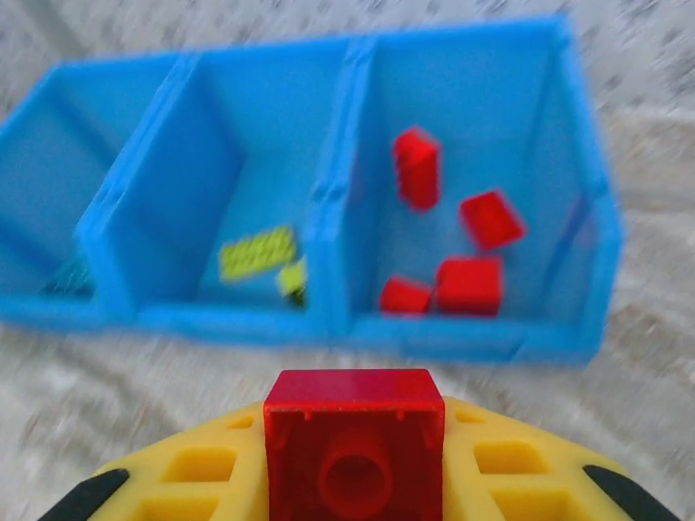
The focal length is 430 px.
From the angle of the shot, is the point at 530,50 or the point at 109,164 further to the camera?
the point at 109,164

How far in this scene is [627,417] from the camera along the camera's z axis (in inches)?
10.18

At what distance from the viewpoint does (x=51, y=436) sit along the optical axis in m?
0.316

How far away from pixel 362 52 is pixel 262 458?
0.321m

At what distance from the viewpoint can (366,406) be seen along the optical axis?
7.0 cm

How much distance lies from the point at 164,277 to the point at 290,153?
186 mm

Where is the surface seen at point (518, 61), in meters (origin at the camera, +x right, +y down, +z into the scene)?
(0.131, -0.155, 0.326)

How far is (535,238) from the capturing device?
1.077ft

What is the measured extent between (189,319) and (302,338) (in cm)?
7.9

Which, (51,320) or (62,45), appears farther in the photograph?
(62,45)

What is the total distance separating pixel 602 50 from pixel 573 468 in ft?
1.420

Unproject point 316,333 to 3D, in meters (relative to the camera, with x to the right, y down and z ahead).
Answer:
(-0.020, 0.045, 0.264)

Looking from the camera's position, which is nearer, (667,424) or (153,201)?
(667,424)

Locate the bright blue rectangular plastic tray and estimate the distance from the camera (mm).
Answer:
(218, 321), 281 mm

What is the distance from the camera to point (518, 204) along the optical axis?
1.160 feet

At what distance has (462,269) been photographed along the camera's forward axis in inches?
11.63

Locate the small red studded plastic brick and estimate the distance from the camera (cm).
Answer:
[355,435], 7.1 cm

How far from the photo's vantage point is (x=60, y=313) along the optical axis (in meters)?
0.309

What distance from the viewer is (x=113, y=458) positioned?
0.300 metres
